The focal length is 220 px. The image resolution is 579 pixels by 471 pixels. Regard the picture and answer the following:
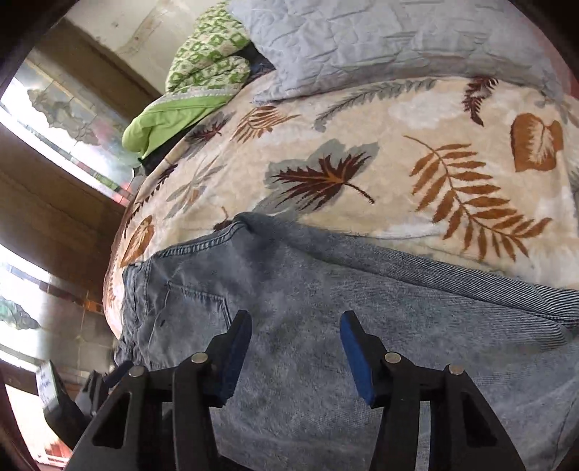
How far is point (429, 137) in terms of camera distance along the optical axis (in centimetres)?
19.9

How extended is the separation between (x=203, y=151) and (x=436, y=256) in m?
0.475

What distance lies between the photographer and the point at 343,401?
131 mm

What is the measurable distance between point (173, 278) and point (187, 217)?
11.2 cm

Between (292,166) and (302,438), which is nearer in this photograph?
(302,438)

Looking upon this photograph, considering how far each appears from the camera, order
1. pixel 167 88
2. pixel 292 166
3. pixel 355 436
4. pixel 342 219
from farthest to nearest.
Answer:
pixel 167 88
pixel 292 166
pixel 342 219
pixel 355 436

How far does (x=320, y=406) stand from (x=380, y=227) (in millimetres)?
155

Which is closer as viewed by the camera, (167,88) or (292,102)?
(292,102)

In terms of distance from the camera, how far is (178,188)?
41.3cm

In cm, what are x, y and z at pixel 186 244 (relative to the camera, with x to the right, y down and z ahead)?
(-13.9, -1.5, 26.5)

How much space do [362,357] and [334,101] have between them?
369 millimetres

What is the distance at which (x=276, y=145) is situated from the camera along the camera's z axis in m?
0.307

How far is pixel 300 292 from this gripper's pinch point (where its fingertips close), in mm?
58

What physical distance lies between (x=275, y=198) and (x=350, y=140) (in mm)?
122

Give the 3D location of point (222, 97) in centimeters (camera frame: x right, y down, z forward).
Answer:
(-17.5, -38.9, 42.7)

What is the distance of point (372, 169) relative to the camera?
0.717 ft

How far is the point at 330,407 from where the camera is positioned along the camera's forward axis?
133 mm

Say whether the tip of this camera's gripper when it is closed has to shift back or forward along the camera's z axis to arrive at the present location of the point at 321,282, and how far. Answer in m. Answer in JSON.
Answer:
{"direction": "forward", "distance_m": 0.053}

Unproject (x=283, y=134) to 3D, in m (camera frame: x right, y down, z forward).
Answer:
(-0.015, -0.191, 0.313)

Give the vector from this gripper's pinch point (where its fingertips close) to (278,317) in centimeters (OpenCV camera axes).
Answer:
(-1.4, 1.7, 5.7)

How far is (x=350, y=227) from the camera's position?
196 millimetres

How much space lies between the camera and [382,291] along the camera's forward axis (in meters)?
0.157

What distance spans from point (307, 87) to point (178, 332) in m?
0.417

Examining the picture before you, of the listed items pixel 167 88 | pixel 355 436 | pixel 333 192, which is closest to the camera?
pixel 355 436

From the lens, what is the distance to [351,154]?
23.9cm

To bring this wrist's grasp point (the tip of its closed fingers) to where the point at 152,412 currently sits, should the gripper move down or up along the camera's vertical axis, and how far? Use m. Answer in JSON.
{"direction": "down", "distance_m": 0.018}

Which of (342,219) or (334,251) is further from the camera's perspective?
(342,219)
